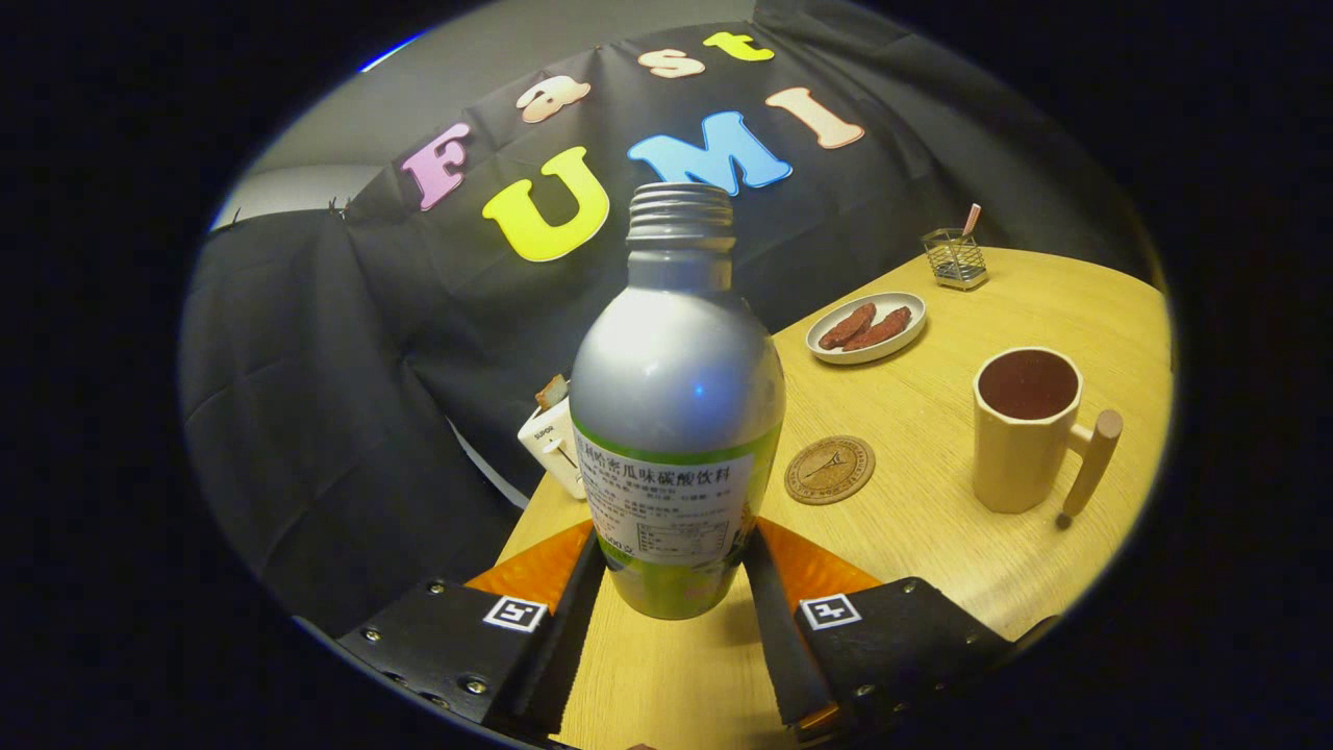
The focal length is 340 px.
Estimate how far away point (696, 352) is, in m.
0.074
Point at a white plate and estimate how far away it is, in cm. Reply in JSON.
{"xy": [833, 354], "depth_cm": 44.6}
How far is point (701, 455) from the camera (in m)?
0.077
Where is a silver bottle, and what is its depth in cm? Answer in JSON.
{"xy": [677, 396], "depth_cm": 7.3}
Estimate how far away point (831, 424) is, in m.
0.360
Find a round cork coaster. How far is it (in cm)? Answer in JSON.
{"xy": [829, 470], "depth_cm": 29.4}
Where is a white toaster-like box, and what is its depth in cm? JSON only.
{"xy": [552, 443], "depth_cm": 43.5}
